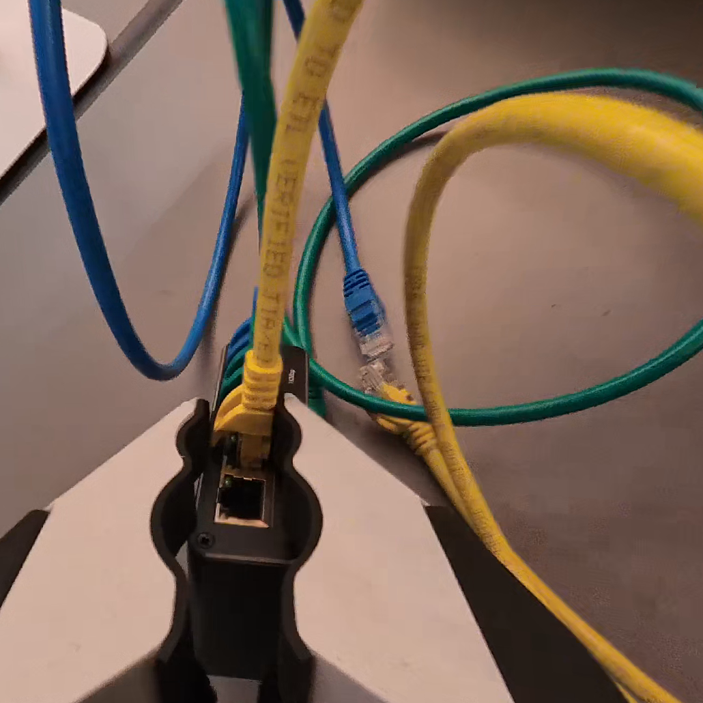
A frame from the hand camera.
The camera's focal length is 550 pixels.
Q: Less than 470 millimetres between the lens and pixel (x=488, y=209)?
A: Yes
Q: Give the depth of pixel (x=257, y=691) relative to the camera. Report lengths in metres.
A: 0.179 metres
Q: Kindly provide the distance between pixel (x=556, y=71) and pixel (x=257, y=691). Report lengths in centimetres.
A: 28.5 centimetres
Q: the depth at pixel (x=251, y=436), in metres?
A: 0.128 metres
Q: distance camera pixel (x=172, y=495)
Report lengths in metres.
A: 0.092 metres
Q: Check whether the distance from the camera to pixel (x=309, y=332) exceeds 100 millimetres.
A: Yes
